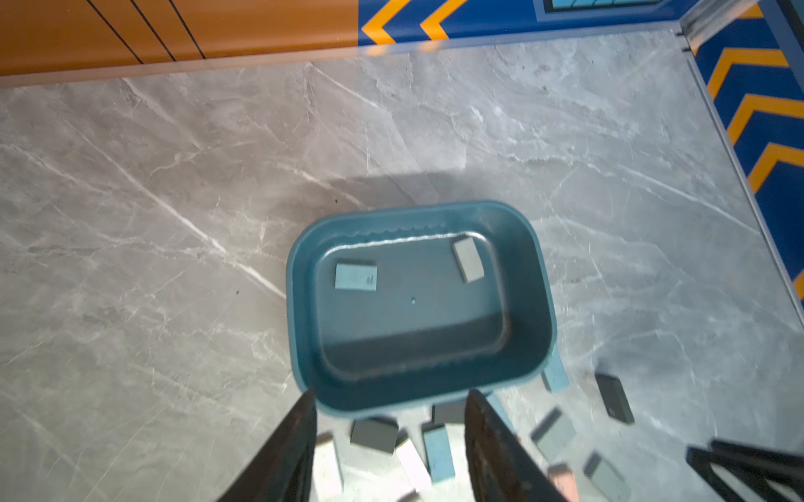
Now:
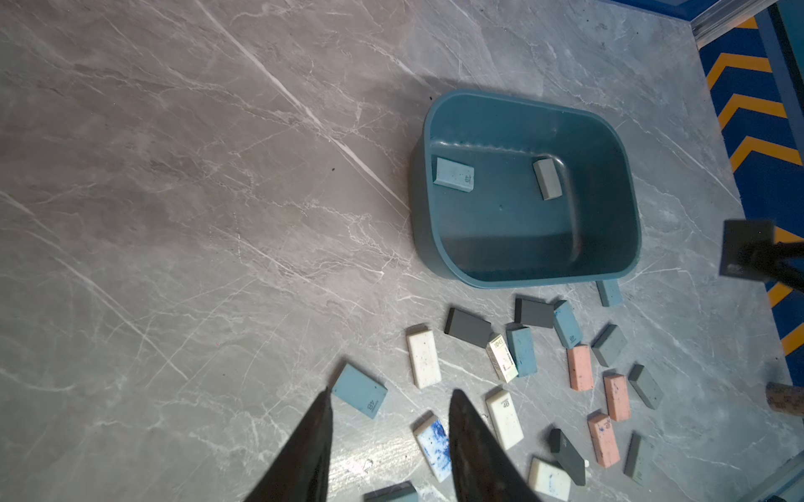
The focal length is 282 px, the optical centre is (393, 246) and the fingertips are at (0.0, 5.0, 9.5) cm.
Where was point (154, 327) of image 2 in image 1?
[84, 459]
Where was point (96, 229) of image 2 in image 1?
[42, 381]
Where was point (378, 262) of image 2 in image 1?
[281, 375]
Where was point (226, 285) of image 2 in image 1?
[142, 415]
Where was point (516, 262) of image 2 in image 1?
[434, 355]
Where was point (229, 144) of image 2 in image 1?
[145, 288]
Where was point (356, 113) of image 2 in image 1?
[259, 233]
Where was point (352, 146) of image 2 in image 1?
[256, 266]
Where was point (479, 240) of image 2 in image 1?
[388, 340]
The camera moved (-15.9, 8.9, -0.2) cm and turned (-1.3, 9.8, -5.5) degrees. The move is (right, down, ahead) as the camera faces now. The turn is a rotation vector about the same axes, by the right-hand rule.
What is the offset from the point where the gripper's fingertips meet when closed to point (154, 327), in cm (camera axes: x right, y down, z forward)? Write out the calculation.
In image 1: (84, 459)
Lens distortion: small
Corrected for the turn = (84, 459) rotated by (1.3, -9.8, 5.5) degrees = (-66, 462)
Parallax in x = -66 − 154 = -220 px
Pixels from centre = -66 − 393 = -459 px
Depth = (focal length × move right − pixels from centre × move ahead) ÷ parallax = (282 × (-15.9) − (-459) × (-0.2)) ÷ (-220) = (-4483.8 − 91.8) ÷ (-220) = -4575.6 ÷ (-220) = 20.8 cm
Right of the camera ≈ -17.6 cm
Down from the camera ≈ 5.6 cm
From the fingertips = (right, down, depth) − fingertips = (-17.6, 5.6, 20.8) − (0.0, 5.0, 9.5) = (-17.6, 0.6, 11.3) cm
Between the fingers? no
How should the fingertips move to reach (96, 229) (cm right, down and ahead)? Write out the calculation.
In image 1: (42, 381)
Lens distortion: small
Corrected for the turn = (42, 381) rotated by (1.3, -9.8, 5.5) degrees = (-127, 365)
Parallax in x = -127 − 96 = -223 px
Pixels from centre = -127 − 393 = -520 px
Depth = (focal length × move right − pixels from centre × move ahead) ÷ parallax = (282 × (-15.9) − (-520) × (-0.2)) ÷ (-223) = (-4483.8 − 104) ÷ (-223) = -4587.8 ÷ (-223) = 20.6 cm
Right of the camera = (x − centre x) × depth ÷ focal length = (96 − 393) × 20.6 ÷ 282 = -21.7 cm
Down from the camera = (y − centre y) × depth ÷ focal length = (229 − 246) × 20.6 ÷ 282 = -1.2 cm
From the fingertips = (right, down, depth) − fingertips = (-21.7, -1.2, 20.6) − (0.0, 5.0, 9.5) = (-21.7, -6.2, 11.1) cm
Between the fingers? no
